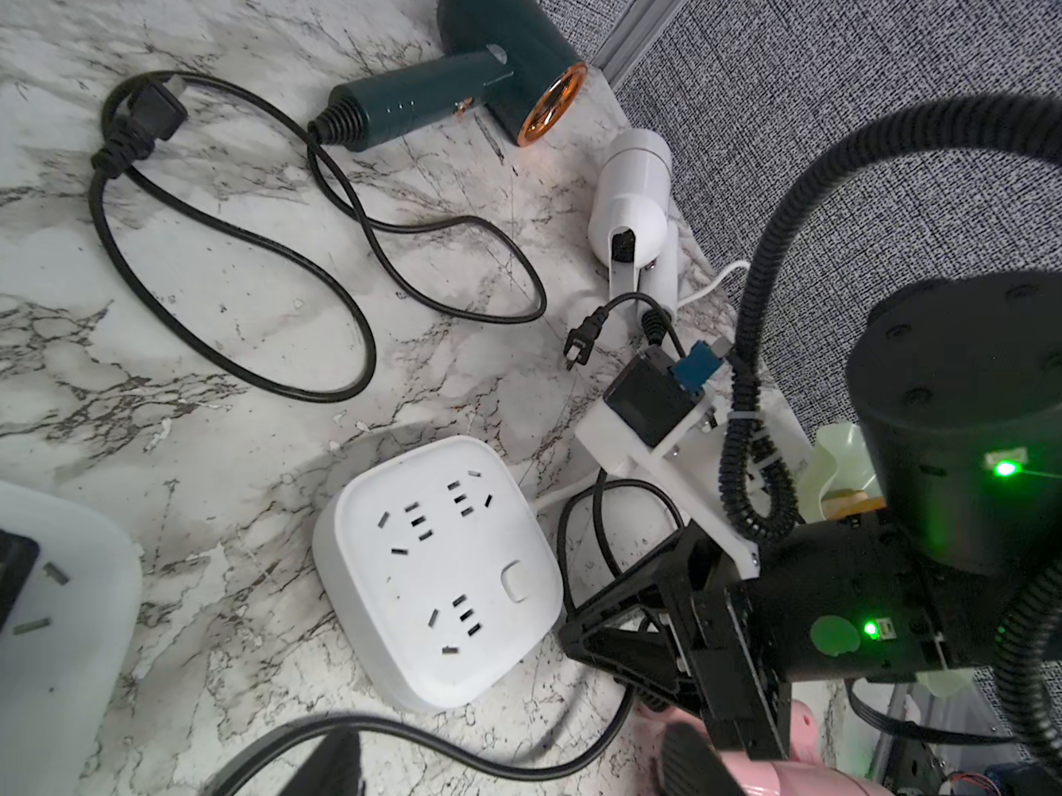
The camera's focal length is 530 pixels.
Prompt: If the photo is trimmed a little at a time from the bottom, which of the black plug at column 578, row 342 or the white socket block at column 435, row 561 gets cut off first?
Response: The white socket block

Prompt: Turn the image upside down: which of the black plug or the white socket block at column 435, row 561 would now appear higher?
Response: The white socket block

